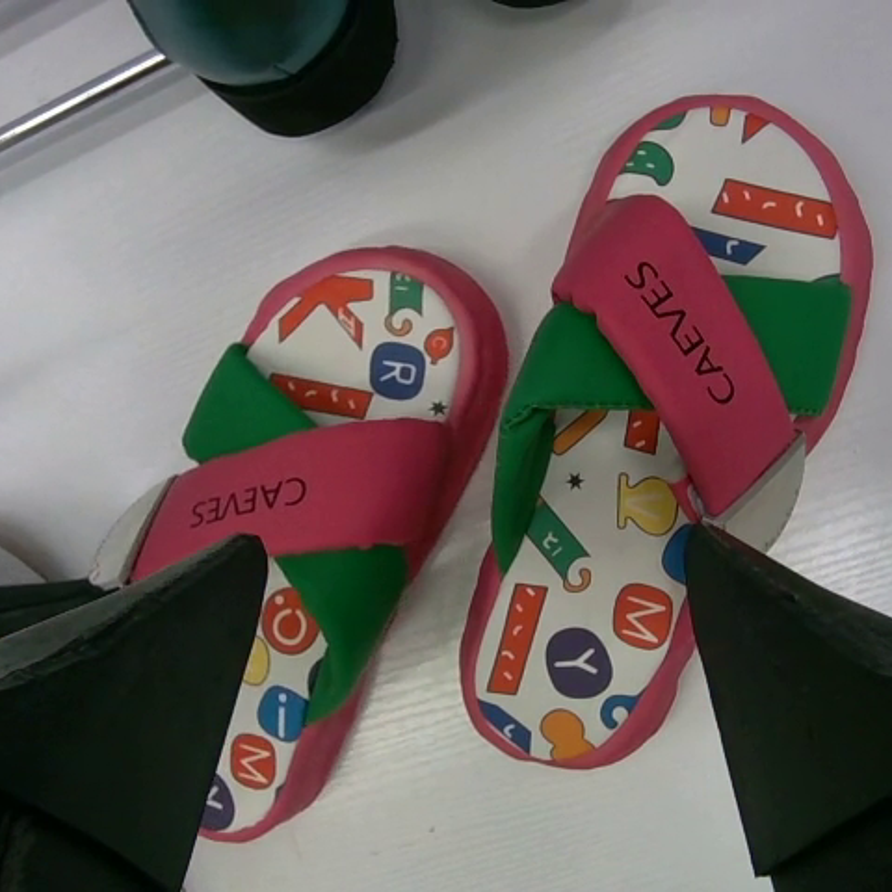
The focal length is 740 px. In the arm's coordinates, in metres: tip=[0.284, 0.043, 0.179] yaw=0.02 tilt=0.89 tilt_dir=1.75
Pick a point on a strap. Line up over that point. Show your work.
Strap: at (640, 270)
Where the gripper would land: (549, 502)
Offset right in the image ~ 0.033 m
Offset up in the image ~ 0.069 m
Image right, in the arm's axes = (cos(yaw), sin(yaw)) = (cos(0.02), sin(0.02)) = (1.000, 0.020)
Image up, in the arm's axes = (-sin(yaw), cos(yaw)) = (-0.020, 1.000)
Move = offset right * image right + offset up * image up = 0.033 * (1.000, 0.020) + 0.069 * (-0.020, 1.000) = (0.032, 0.070) m
Target = tip + move = (0.284, 0.043) + (0.032, 0.070) = (0.316, 0.113) m
Length of the move = sqrt(0.032**2 + 0.070**2) = 0.077 m
Lined up before the move (within 0.02 m)? 0.077 >= 0.02, so no
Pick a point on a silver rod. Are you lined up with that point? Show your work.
Silver rod: at (95, 91)
Where the gripper would land: (549, 502)
Offset right in the image ~ -0.200 m
Offset up in the image ~ 0.178 m
Image right, in the arm's axes = (cos(yaw), sin(yaw)) = (cos(0.02), sin(0.02)) = (1.000, 0.020)
Image up, in the arm's axes = (-sin(yaw), cos(yaw)) = (-0.020, 1.000)
Move = offset right * image right + offset up * image up = -0.200 * (1.000, 0.020) + 0.178 * (-0.020, 1.000) = (-0.204, 0.174) m
Target = tip + move = (0.284, 0.043) + (-0.204, 0.174) = (0.080, 0.217) m
Length of the move = sqrt((-0.204)**2 + 0.174**2) = 0.268 m
Lined up (within 0.02 m)? 0.268 >= 0.02, so no
